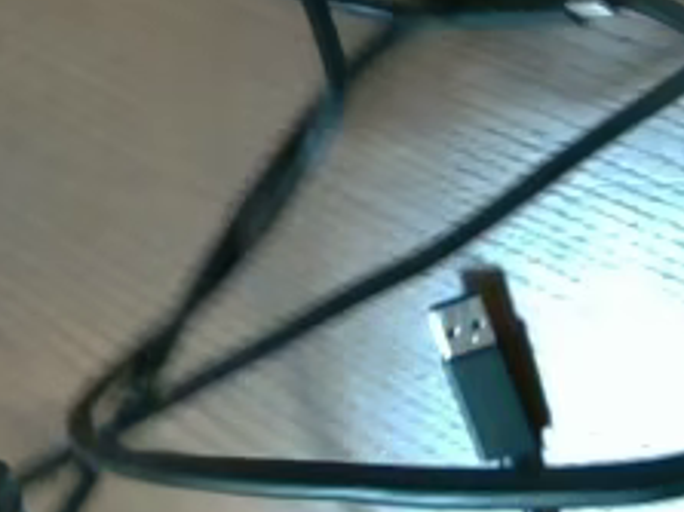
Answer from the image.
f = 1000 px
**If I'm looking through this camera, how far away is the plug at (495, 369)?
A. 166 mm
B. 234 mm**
B

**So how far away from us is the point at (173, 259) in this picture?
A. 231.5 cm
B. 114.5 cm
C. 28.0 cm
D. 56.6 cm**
C

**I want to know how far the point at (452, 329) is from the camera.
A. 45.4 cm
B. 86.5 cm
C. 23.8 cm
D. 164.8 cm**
C

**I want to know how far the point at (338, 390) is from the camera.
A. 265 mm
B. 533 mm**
A

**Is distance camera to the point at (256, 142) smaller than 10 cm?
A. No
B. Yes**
A

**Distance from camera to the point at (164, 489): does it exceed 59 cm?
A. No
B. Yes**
A

